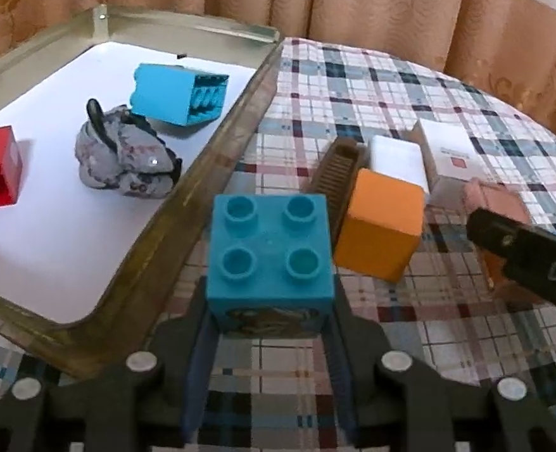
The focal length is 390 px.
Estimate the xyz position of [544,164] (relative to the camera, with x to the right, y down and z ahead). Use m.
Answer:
(0.251, -0.051, 0.298)

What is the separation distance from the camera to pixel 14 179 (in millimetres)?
187

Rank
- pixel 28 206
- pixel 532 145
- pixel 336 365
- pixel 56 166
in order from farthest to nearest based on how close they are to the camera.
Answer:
pixel 532 145 > pixel 56 166 > pixel 28 206 > pixel 336 365

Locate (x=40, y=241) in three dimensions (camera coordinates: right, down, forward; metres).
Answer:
(-0.124, 0.011, 0.176)

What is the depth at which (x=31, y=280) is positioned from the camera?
161 millimetres

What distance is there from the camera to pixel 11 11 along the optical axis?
406mm

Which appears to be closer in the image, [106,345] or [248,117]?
[106,345]

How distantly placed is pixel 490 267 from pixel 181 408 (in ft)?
0.603

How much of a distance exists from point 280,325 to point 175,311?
8.7 cm

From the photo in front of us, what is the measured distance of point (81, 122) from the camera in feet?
0.808

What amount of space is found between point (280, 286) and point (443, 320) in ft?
0.438

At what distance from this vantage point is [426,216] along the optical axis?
0.791 ft

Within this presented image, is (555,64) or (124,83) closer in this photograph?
(124,83)

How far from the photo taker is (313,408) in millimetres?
151

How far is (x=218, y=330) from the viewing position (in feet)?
0.343

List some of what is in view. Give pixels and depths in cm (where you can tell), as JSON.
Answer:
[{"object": "blue block", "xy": [181, 94], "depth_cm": 20.6}, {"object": "gold-rimmed tray", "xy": [254, 113]}, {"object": "teal building block", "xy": [270, 258], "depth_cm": 9.6}]

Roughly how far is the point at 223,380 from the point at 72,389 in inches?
3.57

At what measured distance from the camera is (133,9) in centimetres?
30.8
